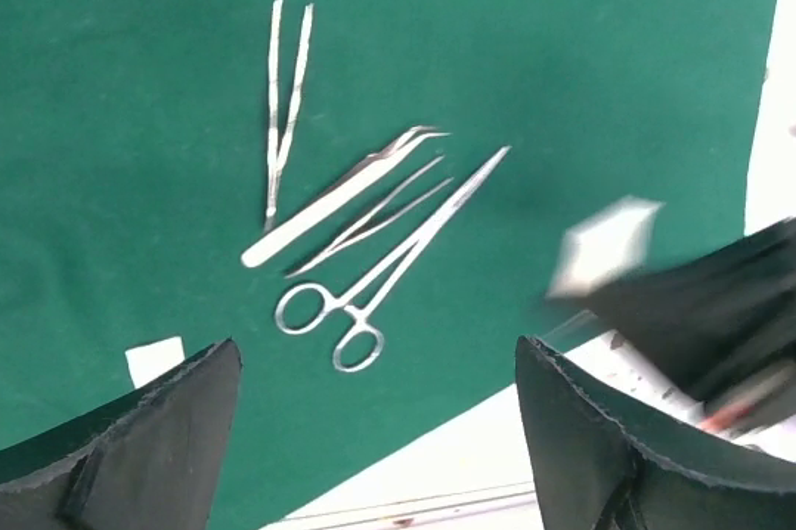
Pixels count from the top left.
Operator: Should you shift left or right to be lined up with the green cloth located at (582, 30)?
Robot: right
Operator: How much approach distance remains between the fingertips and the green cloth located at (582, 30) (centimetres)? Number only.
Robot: 22
